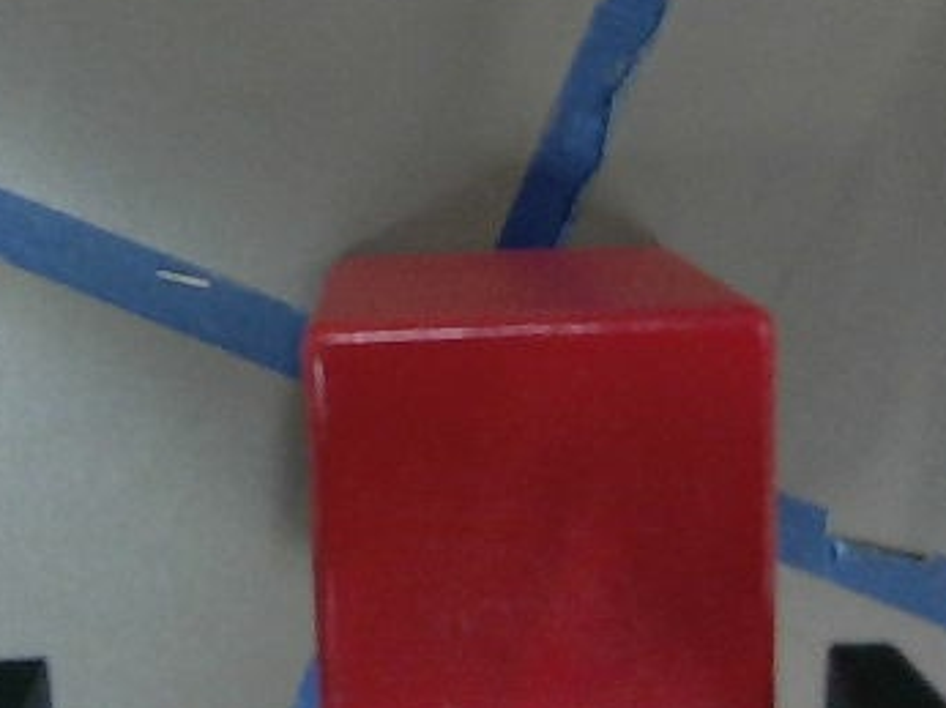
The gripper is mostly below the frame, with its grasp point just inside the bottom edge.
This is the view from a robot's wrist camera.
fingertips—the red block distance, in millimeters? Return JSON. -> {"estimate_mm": 46}
